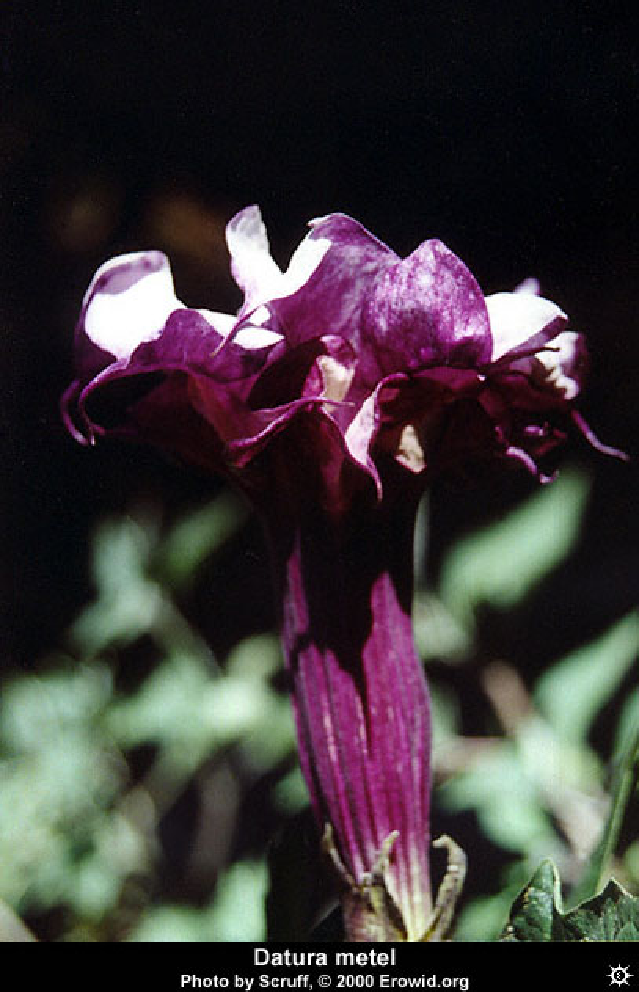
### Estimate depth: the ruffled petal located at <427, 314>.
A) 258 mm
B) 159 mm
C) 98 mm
A

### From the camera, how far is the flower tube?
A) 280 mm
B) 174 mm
A

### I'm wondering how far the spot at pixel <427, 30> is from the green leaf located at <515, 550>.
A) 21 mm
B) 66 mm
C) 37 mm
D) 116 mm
D

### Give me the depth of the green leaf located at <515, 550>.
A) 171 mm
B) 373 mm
B

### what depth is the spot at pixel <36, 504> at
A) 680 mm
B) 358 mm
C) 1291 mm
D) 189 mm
B

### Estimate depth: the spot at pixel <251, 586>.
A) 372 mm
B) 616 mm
A

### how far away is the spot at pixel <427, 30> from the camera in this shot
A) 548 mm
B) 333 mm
B

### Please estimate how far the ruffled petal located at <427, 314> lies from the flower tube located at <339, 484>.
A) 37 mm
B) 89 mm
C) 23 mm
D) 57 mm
A

